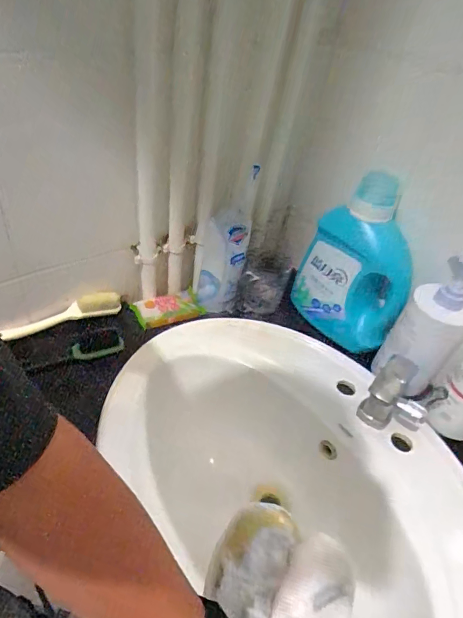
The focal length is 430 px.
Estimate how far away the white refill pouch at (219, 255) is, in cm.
72.9
